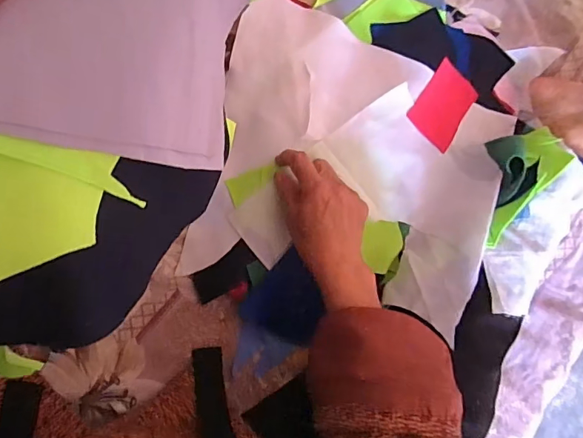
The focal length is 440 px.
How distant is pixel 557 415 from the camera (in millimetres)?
1247

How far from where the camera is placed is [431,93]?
0.54 metres

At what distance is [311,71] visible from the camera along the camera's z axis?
1.628 feet

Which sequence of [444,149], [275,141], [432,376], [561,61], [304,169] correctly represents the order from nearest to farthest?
[432,376], [304,169], [275,141], [444,149], [561,61]

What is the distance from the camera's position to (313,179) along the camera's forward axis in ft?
1.39

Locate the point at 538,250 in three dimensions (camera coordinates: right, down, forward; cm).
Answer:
(25.9, 3.3, 51.3)

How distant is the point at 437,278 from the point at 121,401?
14.12 inches

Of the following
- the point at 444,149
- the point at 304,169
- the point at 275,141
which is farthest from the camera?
the point at 444,149

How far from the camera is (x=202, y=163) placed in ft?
0.85

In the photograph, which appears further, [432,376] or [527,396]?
[527,396]

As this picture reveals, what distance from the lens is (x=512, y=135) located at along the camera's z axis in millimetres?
551

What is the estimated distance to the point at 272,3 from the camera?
51.0 centimetres

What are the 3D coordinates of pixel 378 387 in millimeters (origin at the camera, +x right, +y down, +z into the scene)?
(67, 135, 366)

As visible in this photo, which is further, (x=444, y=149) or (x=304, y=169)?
(x=444, y=149)

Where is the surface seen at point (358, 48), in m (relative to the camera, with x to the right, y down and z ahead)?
(0.071, -0.191, 0.512)

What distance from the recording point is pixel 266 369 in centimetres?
49.3

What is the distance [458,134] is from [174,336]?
404mm

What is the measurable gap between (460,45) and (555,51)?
117mm

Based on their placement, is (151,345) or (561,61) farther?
(561,61)

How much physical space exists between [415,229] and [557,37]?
31.7cm

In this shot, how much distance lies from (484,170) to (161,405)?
0.44m

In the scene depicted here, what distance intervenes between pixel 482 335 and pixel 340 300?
157mm

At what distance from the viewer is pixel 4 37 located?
0.518 ft
